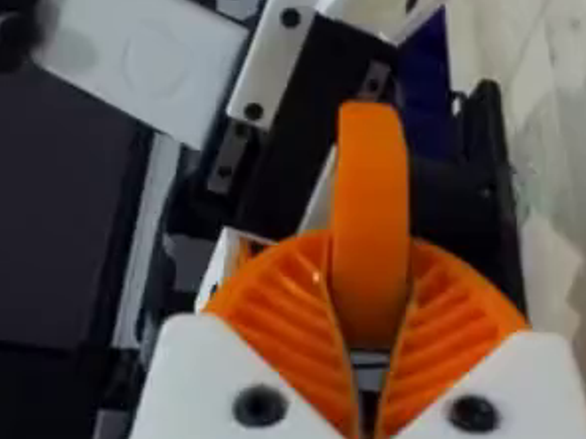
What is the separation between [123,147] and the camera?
2.412 meters

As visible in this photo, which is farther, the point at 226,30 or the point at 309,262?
the point at 226,30

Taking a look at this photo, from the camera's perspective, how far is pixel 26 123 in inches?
91.22

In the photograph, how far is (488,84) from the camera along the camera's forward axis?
0.513 m

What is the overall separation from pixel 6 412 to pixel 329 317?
6.412 ft

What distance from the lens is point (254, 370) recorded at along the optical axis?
0.147 meters

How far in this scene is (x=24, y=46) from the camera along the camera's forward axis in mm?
334

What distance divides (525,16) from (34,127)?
81.52 inches

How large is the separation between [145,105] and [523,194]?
0.806 feet

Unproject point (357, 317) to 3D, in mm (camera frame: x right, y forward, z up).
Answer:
(16, 176, -24)

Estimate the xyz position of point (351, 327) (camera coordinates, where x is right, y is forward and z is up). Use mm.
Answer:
(14, 176, -26)

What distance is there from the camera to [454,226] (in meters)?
0.453

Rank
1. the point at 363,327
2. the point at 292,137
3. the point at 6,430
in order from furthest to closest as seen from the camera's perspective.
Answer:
1. the point at 6,430
2. the point at 292,137
3. the point at 363,327

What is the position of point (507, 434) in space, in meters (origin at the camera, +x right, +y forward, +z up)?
(0.038, 0.126, -0.038)

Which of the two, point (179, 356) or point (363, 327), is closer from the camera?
point (179, 356)

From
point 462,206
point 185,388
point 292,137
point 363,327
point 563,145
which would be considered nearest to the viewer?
point 185,388

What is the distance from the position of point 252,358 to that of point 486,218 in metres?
0.333

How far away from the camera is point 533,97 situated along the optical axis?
1.516 ft

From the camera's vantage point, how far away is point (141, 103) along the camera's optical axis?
0.327 meters

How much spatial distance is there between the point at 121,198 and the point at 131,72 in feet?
6.547

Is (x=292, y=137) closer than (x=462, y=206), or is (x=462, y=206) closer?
(x=292, y=137)

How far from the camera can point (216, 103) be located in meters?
0.317
